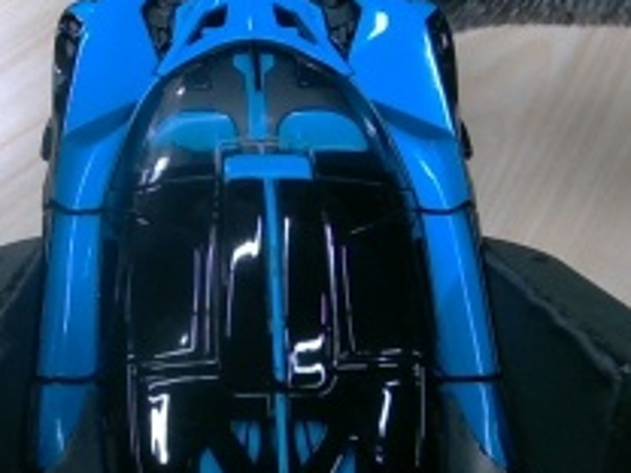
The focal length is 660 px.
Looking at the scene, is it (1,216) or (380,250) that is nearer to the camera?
(380,250)

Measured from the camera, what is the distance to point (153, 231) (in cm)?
7.7

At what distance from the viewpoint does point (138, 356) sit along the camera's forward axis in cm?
7.2

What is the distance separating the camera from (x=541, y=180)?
264 millimetres

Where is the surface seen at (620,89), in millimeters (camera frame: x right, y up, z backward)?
(124, 61, -300)

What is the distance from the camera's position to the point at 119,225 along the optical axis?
0.078 meters

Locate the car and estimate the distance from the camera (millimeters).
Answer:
(265,271), 76 millimeters

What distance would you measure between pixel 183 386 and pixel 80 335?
0.63 inches

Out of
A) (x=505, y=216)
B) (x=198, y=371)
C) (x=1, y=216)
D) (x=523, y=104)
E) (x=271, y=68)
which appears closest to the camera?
(x=198, y=371)

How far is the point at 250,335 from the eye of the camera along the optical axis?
0.239ft

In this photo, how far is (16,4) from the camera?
27.5 cm

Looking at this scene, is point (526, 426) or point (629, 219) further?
point (629, 219)

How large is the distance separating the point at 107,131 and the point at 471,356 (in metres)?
0.054

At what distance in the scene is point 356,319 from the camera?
0.078 meters

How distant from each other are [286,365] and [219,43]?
4.9 centimetres

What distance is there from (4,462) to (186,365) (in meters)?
0.023

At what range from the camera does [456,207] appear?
90mm

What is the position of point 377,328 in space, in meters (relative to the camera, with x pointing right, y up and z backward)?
(0.007, -0.011, -0.078)
